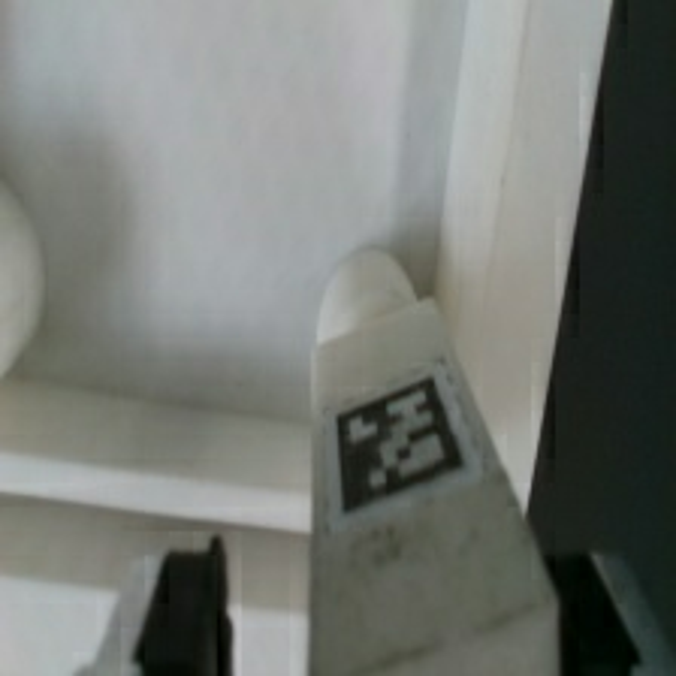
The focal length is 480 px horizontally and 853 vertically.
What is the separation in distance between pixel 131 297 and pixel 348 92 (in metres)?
0.075

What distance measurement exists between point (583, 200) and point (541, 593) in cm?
11.1

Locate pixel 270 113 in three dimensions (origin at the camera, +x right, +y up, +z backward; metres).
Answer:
(-0.021, 0.036, -0.140)

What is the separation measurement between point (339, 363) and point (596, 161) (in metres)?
0.097

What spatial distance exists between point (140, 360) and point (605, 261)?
150 mm

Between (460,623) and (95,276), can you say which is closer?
(460,623)

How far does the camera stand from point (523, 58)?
0.376ft

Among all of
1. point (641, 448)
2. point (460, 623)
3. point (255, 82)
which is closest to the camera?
point (460, 623)

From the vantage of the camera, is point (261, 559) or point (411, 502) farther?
point (261, 559)

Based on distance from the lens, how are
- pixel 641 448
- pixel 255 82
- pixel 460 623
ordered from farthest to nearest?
1. pixel 641 448
2. pixel 255 82
3. pixel 460 623

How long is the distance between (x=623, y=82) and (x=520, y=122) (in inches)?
2.02

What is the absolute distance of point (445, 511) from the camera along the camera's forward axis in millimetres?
73

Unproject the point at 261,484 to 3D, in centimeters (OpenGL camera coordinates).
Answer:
(-2.4, -2.5, -13.9)

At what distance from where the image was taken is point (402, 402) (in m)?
0.093

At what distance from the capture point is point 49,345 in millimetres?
149

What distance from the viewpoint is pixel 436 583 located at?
0.066 m

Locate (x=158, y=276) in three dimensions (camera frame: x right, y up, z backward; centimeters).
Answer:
(-5.7, 1.0, -14.7)

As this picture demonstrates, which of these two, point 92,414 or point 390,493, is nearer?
point 390,493

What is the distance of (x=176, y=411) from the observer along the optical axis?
15.3 cm

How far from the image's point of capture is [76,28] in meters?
0.132

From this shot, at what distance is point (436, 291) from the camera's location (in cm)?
15.0

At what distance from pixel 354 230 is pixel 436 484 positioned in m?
0.078

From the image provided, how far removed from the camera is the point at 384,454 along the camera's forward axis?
0.085 meters
